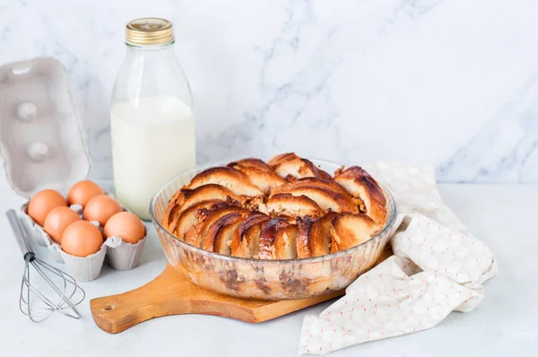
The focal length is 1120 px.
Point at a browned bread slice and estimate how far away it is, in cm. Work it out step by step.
Pixel: (321, 194)
Edge pixels: (274, 188), (358, 206)
Size in the image = sqrt((358 - 274)^2 + (206 - 188)^2) = 86 px
Real size ≈ 9.4 cm
Distance from the camera = focal length * real size / size in the image = 1120 * 9.4 / 86 = 122.4 cm
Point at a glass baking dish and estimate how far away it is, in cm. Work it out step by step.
Pixel: (261, 269)
Edge pixels: (160, 242), (370, 267)
Size in the image = sqrt((370 - 160)^2 + (267 - 242)^2) = 211 px
Real size ≈ 21.9 cm
Distance from the camera = focal length * real size / size in the image = 1120 * 21.9 / 211 = 116.2 cm
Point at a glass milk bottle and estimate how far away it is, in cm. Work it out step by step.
Pixel: (150, 115)
Edge pixels: (146, 219), (153, 18)
Size in the image = sqrt((153 - 146)^2 + (219 - 18)^2) = 201 px
Real size ≈ 24.0 cm
Distance from the camera = focal length * real size / size in the image = 1120 * 24.0 / 201 = 133.7 cm
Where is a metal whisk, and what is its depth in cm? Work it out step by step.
Pixel: (47, 283)
Edge pixels: (6, 213), (69, 317)
Size in the image = sqrt((69 - 6)^2 + (317 - 213)^2) = 122 px
Real size ≈ 13.3 cm
Distance from the camera = focal length * real size / size in the image = 1120 * 13.3 / 122 = 122.1 cm
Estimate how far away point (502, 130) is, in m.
1.450
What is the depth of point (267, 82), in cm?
142.2
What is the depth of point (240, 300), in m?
1.176
